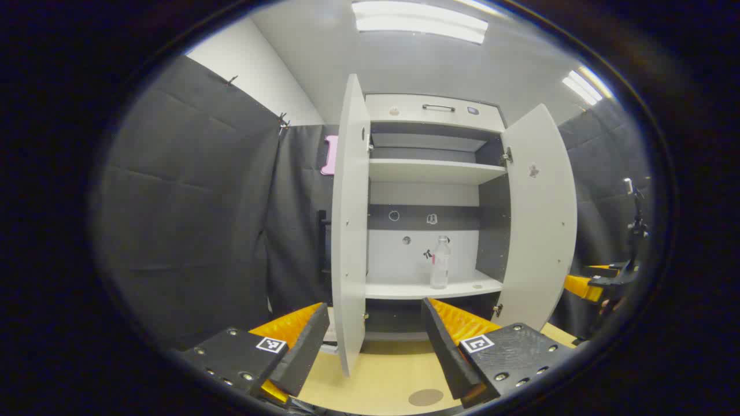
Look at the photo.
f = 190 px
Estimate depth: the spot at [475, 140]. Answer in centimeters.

65 centimeters

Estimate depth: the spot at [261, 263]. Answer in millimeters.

940 millimeters

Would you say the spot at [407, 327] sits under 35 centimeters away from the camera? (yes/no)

no

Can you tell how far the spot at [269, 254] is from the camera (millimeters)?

1006 millimeters

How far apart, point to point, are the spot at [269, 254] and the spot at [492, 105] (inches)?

58 inches

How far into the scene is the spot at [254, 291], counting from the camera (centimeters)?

83 centimeters

